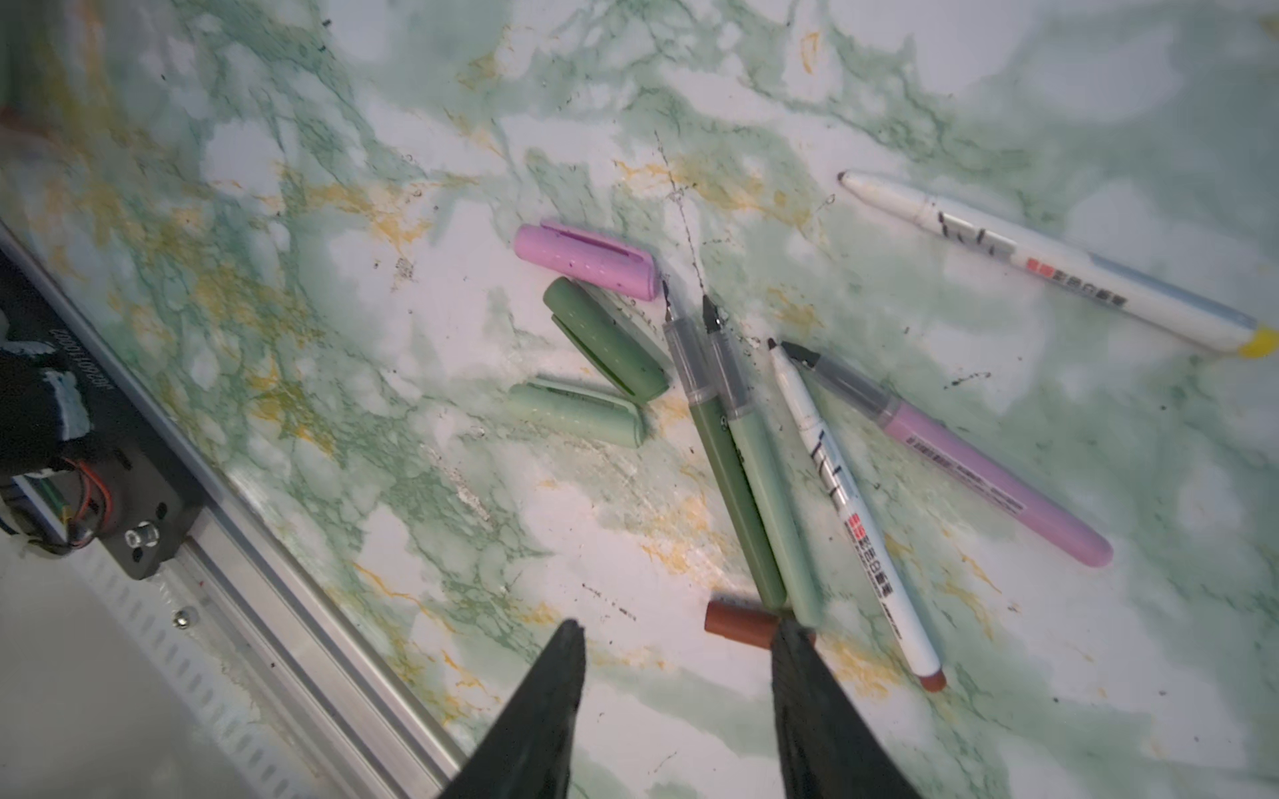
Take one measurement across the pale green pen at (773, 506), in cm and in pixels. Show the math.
Actual size ≈ 12.5 cm
Edge pixels: (703, 295), (814, 627)
Apparent size = √((814 - 703)² + (627 - 295)²) = 350 px
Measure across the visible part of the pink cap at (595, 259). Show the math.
Actual size ≈ 5.8 cm
Edge pixels: (517, 232), (658, 281)
Apparent size = √((658 - 517)² + (281 - 232)²) = 149 px
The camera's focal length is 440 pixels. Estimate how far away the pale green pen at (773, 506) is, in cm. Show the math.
Distance from the camera = focal length × actual size / apparent size = 440 × 12.5 / 350 = 15.7 cm
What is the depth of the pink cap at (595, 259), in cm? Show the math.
Distance from the camera = focal length × actual size / apparent size = 440 × 5.8 / 149 = 17.1 cm
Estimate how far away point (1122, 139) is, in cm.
13.6
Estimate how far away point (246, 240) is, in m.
0.21
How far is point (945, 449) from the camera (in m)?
0.15
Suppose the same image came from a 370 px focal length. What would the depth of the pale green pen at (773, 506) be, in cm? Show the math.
Distance from the camera = focal length × actual size / apparent size = 370 × 12.5 / 350 = 13.2 cm
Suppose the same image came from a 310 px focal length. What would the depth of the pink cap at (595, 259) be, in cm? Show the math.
Distance from the camera = focal length × actual size / apparent size = 310 × 5.8 / 149 = 12.1 cm
